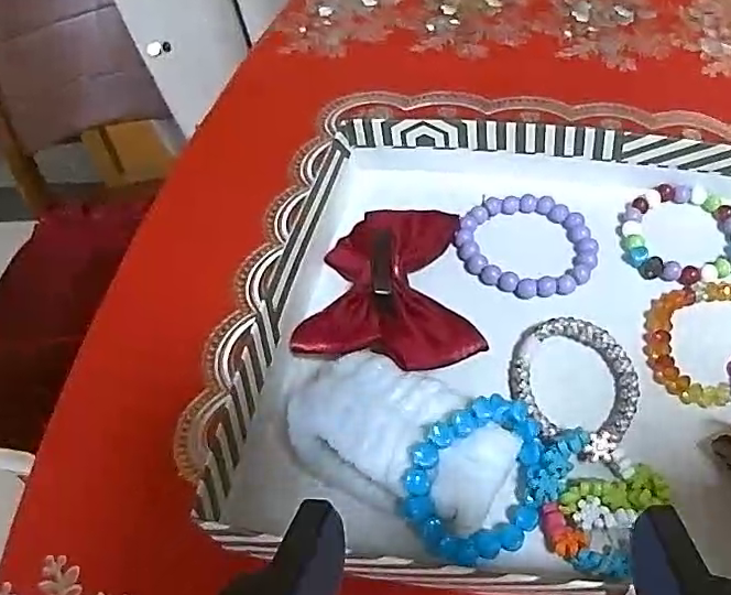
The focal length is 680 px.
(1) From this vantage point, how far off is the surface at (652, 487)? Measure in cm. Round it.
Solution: 23 cm.
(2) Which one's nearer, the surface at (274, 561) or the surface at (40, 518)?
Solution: The surface at (274, 561).
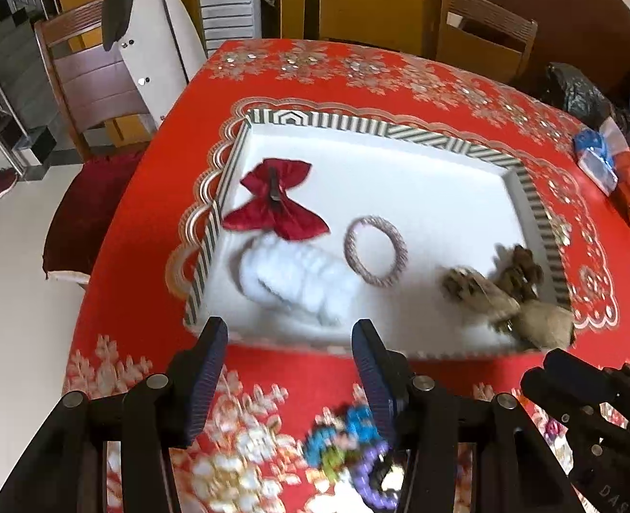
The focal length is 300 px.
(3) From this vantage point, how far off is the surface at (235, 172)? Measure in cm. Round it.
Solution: 25 cm.
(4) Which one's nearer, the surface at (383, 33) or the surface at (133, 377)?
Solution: The surface at (133, 377).
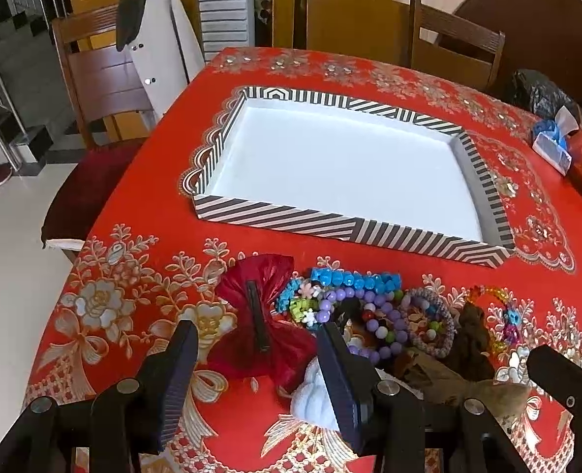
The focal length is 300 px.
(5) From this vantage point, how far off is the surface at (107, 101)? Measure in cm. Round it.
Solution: 78 cm.
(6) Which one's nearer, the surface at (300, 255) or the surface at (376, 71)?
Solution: The surface at (300, 255).
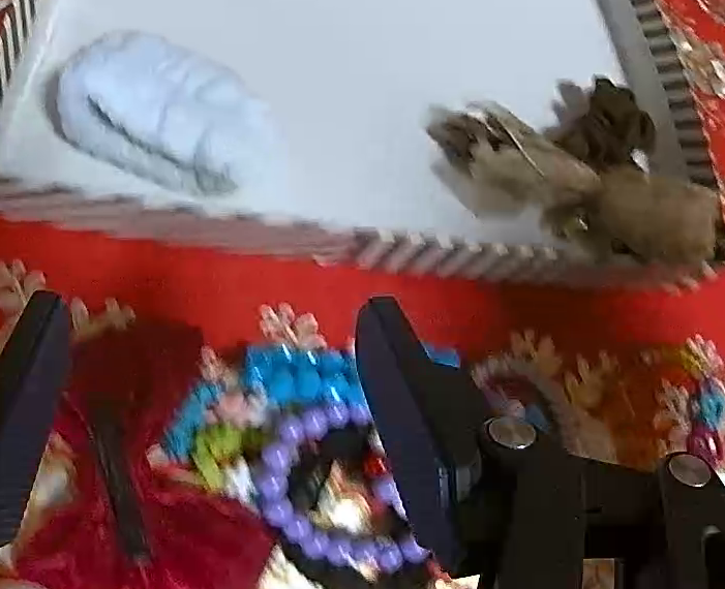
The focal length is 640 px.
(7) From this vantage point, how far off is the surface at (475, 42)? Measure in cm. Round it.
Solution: 31 cm.
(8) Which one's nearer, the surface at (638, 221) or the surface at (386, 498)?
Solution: The surface at (386, 498).
